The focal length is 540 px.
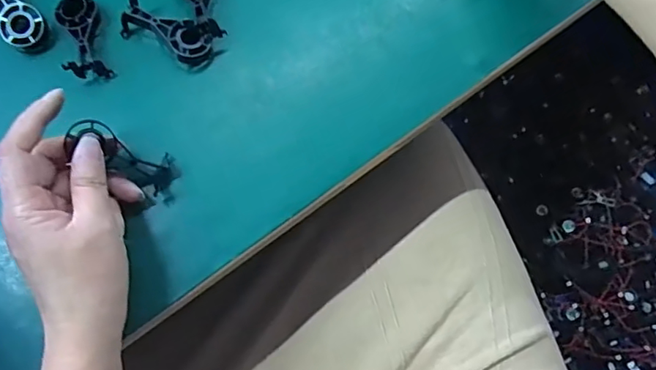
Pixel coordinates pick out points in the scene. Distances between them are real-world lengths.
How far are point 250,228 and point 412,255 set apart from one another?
0.166m

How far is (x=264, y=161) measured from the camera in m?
0.352

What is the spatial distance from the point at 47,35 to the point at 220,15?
0.388ft

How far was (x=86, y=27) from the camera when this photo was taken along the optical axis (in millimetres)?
353

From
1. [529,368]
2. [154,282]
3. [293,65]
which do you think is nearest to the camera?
[154,282]

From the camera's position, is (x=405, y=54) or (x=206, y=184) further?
(x=405, y=54)

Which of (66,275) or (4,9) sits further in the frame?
(4,9)

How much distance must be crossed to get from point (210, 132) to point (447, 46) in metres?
0.185

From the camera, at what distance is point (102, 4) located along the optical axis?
1.221 ft

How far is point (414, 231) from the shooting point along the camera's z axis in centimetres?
46.5

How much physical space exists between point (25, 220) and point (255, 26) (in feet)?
0.668

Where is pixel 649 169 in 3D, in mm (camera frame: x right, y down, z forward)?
(439, -20, 775)

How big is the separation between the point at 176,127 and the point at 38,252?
12.4 centimetres

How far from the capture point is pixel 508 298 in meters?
0.441

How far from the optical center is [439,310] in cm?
43.3

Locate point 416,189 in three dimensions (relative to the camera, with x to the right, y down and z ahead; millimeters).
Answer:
(77, 4, 479)

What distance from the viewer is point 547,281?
71.3cm

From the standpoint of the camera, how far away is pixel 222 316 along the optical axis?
0.462m

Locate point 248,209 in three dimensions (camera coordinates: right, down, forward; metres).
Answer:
(-0.052, 0.016, 0.345)

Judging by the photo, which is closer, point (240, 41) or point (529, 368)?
point (240, 41)

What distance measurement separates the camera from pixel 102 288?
274 millimetres

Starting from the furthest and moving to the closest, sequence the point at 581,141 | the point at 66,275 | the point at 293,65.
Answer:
the point at 581,141 → the point at 293,65 → the point at 66,275

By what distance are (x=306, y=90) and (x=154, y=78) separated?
0.105 meters
